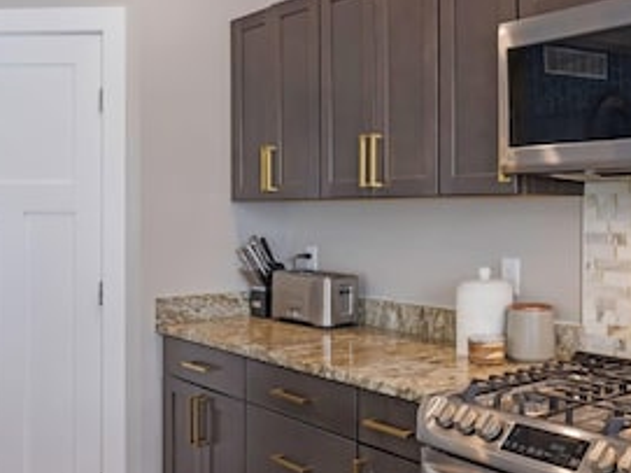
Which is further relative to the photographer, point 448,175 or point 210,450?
point 210,450

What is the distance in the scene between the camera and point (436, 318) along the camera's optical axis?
303 centimetres

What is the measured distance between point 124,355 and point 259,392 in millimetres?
871

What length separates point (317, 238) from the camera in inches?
145

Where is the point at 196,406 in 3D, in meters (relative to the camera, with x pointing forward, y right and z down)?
(3.17, -0.43, 0.63)

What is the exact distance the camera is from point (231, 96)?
3.66 meters

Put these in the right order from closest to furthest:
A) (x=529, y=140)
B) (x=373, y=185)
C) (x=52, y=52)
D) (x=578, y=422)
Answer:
(x=578, y=422) → (x=529, y=140) → (x=373, y=185) → (x=52, y=52)

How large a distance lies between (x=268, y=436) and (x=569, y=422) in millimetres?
1243

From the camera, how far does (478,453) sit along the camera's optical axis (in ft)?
6.15

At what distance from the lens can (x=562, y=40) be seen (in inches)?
81.2

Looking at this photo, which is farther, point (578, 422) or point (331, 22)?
point (331, 22)

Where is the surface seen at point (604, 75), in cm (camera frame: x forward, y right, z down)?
(197, 70, -39)

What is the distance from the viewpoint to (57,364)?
3.51 m

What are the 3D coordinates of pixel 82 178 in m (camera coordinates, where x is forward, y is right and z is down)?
(3.47, -0.93, -0.24)

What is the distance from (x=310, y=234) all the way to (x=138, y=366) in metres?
0.92

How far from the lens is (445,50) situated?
98.9 inches

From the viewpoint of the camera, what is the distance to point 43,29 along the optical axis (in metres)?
3.47

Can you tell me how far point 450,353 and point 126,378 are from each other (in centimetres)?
142

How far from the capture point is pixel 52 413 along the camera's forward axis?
3.52 meters

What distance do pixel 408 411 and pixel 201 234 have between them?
5.58 ft

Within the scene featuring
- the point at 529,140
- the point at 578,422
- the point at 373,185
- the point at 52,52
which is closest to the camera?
the point at 578,422

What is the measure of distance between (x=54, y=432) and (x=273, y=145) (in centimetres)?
146
